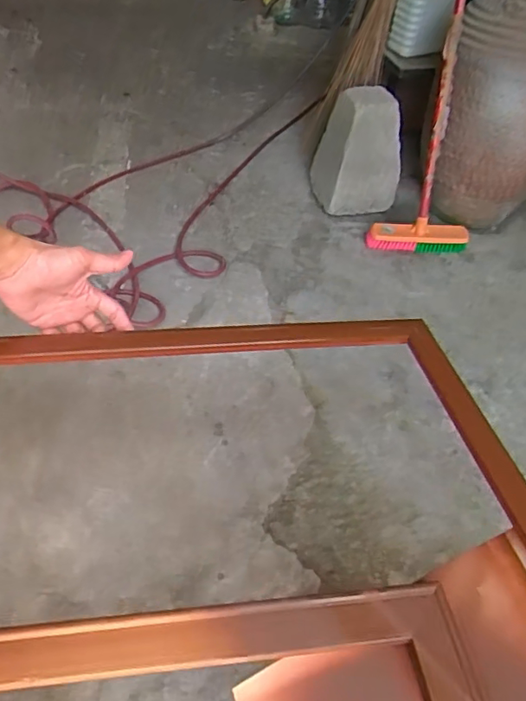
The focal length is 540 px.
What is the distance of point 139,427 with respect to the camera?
106.0cm

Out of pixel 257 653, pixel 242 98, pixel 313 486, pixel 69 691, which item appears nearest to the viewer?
pixel 257 653

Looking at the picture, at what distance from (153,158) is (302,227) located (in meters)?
0.601

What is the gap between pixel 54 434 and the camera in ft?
3.362

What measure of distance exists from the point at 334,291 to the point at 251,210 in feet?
1.298

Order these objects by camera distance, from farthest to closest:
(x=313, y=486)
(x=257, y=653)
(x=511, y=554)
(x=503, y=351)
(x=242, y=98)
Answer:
(x=242, y=98) → (x=503, y=351) → (x=313, y=486) → (x=511, y=554) → (x=257, y=653)

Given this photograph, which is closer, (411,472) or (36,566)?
(36,566)

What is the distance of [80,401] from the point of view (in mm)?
1076

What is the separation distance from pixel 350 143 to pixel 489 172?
1.229ft

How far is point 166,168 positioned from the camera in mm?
1714

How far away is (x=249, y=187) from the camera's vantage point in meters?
1.672

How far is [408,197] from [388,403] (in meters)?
0.868

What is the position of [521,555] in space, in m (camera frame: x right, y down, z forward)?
(0.215, 0.170, 0.485)

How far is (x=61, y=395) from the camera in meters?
1.079

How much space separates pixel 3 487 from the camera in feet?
3.126

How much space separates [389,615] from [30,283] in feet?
1.387

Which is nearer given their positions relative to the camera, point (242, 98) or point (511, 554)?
point (511, 554)

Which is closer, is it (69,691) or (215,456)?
(69,691)

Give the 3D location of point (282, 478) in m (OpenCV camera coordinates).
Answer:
(0.033, 0.228, 1.006)

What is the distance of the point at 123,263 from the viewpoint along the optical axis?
1.829ft

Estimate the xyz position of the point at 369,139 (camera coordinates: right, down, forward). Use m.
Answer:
(0.295, -0.588, 1.488)

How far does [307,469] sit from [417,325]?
46.5 cm

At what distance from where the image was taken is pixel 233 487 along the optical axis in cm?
98.0
